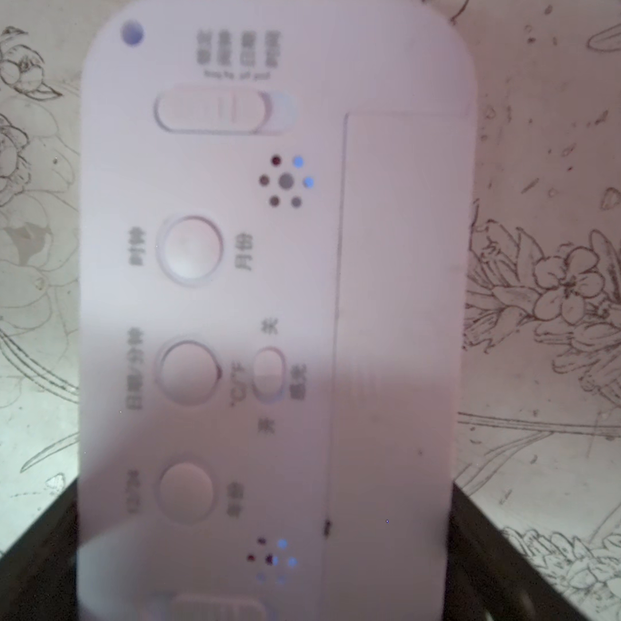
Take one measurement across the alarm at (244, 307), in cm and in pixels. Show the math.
Real span ≈ 7.4 cm
Opposite edges: (80, 306), (464, 309)
Span in pixels = √((464 - 80)² + (309 - 306)²) = 384 px
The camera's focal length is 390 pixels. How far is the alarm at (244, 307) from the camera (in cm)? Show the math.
Distance = focal length × real span / span in pixels = 390 × 7.4 / 384 = 7.5 cm
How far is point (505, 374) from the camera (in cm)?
12.0
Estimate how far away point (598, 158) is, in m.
0.12
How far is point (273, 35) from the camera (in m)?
0.07
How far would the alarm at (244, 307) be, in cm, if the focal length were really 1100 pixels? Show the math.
Distance = focal length × real span / span in pixels = 1100 × 7.4 / 384 = 21.2 cm
